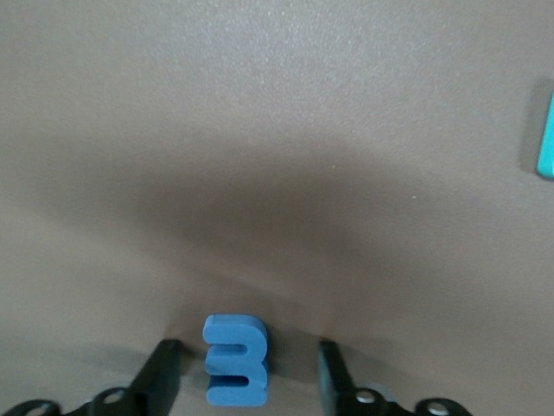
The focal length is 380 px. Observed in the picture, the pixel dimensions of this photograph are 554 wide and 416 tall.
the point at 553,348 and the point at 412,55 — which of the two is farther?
the point at 553,348

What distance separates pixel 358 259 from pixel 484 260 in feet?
0.153

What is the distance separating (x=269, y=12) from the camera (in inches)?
4.79

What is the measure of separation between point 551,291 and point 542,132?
0.061 metres

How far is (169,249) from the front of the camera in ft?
0.462

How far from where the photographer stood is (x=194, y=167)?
134 millimetres

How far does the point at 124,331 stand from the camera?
14.9 cm

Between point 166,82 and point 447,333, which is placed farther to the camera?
point 447,333

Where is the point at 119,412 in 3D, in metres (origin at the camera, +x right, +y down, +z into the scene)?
(-0.044, 0.057, 0.104)

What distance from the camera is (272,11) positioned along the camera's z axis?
122 mm

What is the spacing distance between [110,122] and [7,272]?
7.2 cm

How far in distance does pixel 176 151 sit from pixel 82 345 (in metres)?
0.088

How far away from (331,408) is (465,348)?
0.066m

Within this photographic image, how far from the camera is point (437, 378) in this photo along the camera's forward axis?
0.154 meters

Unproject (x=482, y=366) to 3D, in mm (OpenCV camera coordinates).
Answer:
(83, 64, 153)

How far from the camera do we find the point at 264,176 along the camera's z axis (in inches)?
5.29

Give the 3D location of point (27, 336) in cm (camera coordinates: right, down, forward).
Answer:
(-10.0, 5.1, 15.0)

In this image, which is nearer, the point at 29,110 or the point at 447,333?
the point at 29,110

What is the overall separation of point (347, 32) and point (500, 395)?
0.505 feet

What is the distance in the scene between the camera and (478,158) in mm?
133

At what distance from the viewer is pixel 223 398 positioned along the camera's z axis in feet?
0.495
